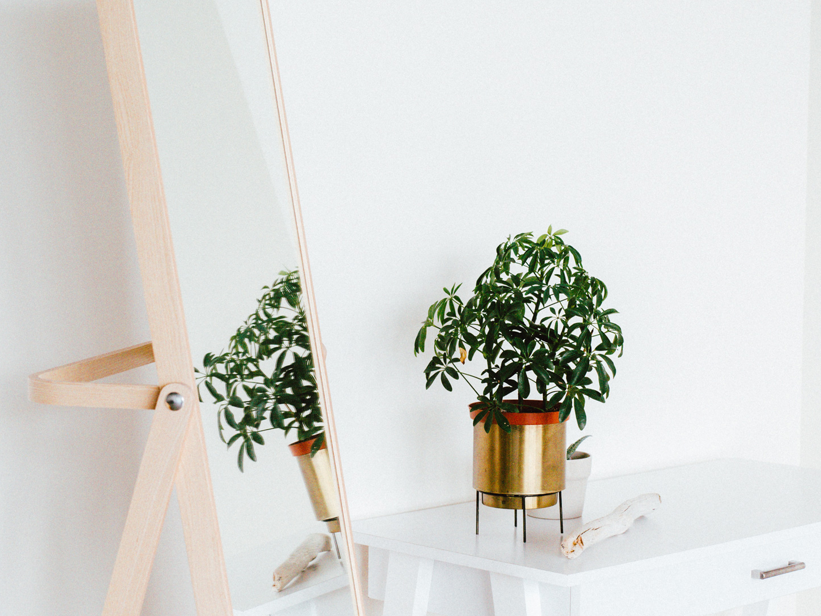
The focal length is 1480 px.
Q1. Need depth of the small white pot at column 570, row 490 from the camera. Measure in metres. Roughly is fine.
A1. Approximately 2.50 metres

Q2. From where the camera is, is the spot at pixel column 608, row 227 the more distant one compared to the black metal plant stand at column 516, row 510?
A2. Yes

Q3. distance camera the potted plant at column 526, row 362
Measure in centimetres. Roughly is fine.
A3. Approximately 236 centimetres

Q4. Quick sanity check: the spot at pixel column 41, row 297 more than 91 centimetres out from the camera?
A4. Yes

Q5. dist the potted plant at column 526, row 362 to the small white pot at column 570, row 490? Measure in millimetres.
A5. Approximately 277 millimetres

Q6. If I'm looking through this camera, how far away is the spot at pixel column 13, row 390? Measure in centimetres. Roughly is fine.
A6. Approximately 217 centimetres

